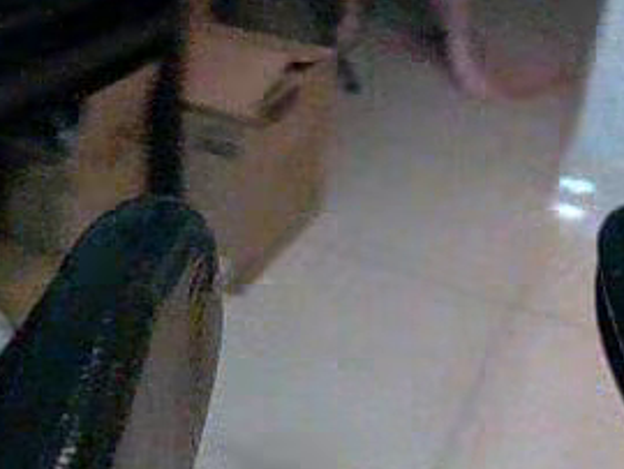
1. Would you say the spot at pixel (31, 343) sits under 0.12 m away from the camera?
Yes.
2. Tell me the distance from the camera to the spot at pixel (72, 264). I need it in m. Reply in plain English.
It's 0.086 m away.
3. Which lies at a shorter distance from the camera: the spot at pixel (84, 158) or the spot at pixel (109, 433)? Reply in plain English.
The nearer one is the spot at pixel (109, 433).
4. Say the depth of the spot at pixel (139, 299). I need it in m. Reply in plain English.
0.078 m, roughly.
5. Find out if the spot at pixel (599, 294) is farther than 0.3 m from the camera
No.
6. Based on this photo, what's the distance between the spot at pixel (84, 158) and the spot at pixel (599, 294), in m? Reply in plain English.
Best guess: 1.165 m.
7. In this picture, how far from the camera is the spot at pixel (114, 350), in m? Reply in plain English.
About 0.071 m from the camera.
